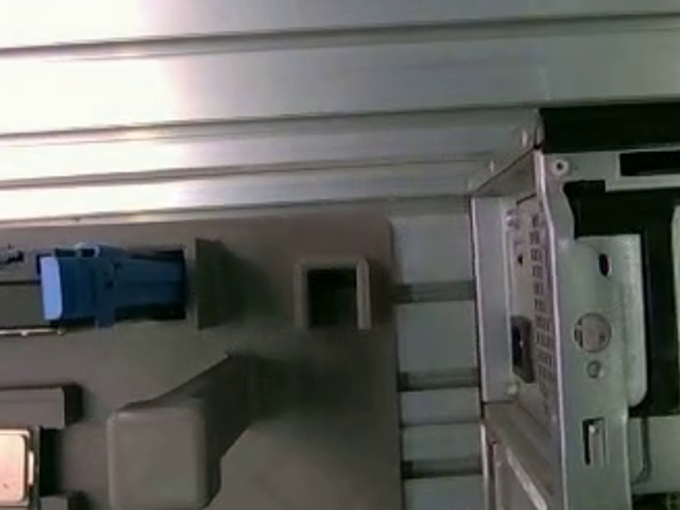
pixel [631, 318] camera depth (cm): 20.0
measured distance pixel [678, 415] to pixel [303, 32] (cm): 24.4
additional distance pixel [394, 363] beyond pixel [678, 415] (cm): 15.8
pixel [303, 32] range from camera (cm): 37.6
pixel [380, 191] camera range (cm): 37.4
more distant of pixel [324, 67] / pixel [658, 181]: pixel [324, 67]
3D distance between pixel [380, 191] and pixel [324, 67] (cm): 6.3
